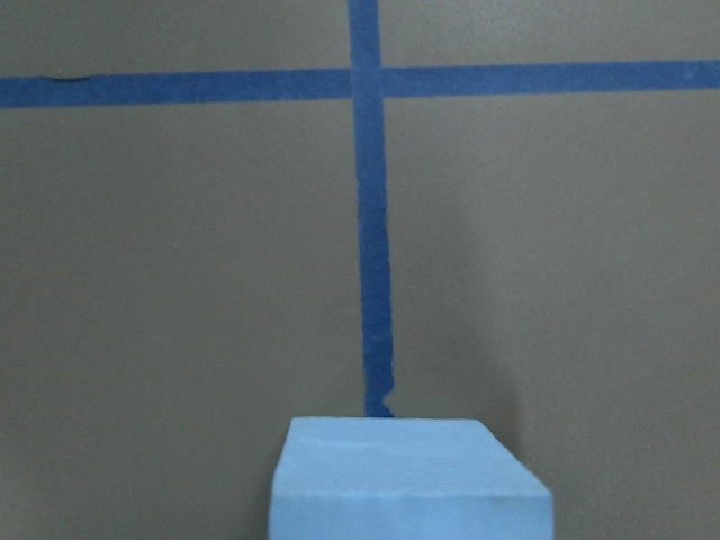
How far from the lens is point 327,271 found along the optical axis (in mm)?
168

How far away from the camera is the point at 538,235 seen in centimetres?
17.1

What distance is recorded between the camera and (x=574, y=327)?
0.561 feet

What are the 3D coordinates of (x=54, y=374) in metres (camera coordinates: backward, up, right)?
(-0.164, -0.034, -0.097)

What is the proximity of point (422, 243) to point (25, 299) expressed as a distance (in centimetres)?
12.8

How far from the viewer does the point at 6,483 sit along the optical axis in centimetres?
16.3

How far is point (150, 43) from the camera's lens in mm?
167

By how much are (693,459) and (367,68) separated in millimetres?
169

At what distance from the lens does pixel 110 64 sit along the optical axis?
166 millimetres

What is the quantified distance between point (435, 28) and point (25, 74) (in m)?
0.133

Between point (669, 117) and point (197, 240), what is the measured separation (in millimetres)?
162

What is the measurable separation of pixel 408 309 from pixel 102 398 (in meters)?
0.101

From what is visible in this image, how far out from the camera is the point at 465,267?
170 millimetres

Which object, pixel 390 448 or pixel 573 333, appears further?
pixel 573 333

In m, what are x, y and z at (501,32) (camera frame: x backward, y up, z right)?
(-0.172, 0.078, 0.047)

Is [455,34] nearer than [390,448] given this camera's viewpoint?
No

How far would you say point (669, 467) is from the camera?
0.561ft

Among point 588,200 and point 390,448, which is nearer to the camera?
point 390,448

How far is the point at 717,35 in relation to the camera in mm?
175

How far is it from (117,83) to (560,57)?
5.72 inches

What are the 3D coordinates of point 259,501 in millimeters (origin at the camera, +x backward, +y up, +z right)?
(-166, -74, -32)
